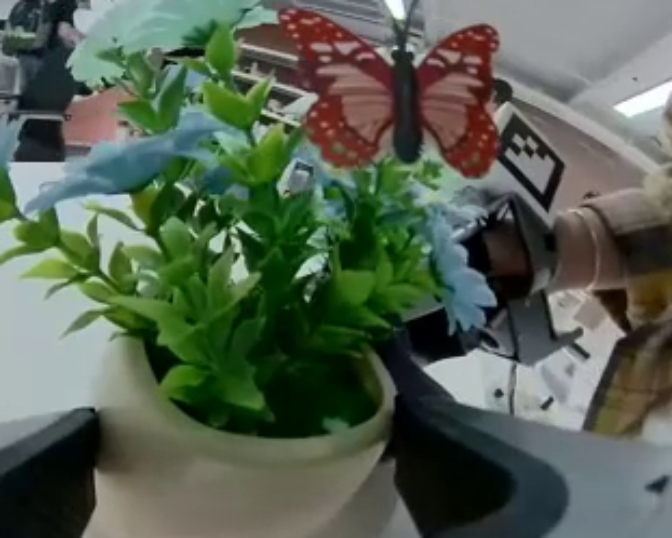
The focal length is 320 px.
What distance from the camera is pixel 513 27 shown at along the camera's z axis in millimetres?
2960

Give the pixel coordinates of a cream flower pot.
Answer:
(234, 454)

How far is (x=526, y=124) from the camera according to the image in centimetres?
21.3

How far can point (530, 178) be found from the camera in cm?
19.9

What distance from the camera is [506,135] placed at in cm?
20.1

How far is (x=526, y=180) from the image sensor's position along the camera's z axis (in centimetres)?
19.8

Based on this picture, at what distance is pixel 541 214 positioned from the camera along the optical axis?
0.645 ft

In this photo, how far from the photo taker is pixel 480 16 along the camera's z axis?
9.925 ft

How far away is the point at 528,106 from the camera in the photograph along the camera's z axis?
392.6 centimetres

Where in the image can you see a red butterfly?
[392,96]
